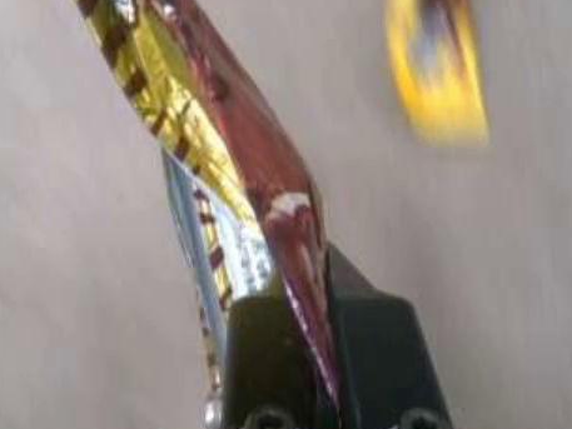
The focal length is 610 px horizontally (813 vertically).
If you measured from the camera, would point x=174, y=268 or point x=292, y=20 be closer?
Point x=174, y=268

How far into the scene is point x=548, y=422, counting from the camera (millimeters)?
333 millimeters

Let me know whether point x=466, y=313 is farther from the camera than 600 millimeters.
Nope

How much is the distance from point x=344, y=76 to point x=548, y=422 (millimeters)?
215 millimeters

